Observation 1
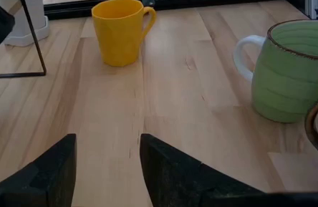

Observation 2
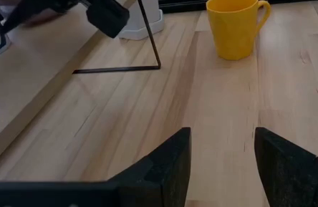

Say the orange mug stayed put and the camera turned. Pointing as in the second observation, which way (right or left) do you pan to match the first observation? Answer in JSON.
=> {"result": "right"}
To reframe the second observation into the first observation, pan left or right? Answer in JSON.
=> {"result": "right"}
